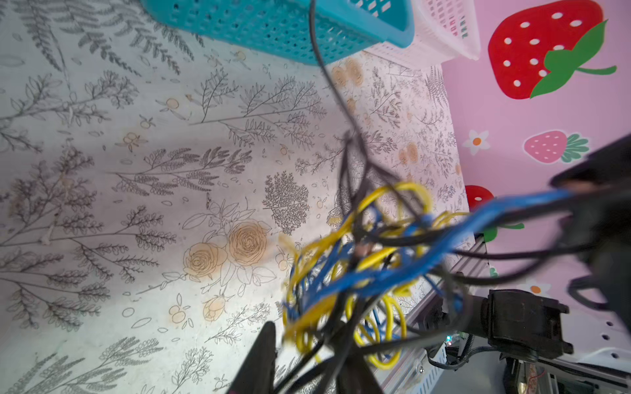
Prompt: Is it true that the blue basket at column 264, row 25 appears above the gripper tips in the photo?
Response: Yes.

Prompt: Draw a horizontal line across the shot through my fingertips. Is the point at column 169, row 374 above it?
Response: No.

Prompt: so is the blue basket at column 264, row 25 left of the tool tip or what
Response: Yes.

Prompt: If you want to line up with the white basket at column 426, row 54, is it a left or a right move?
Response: right

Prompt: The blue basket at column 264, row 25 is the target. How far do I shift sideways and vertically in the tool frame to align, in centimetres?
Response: left: 3.3 / up: 13.3

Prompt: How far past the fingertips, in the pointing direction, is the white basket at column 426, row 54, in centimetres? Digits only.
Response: 36.5

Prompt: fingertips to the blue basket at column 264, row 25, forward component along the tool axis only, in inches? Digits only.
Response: 6.8

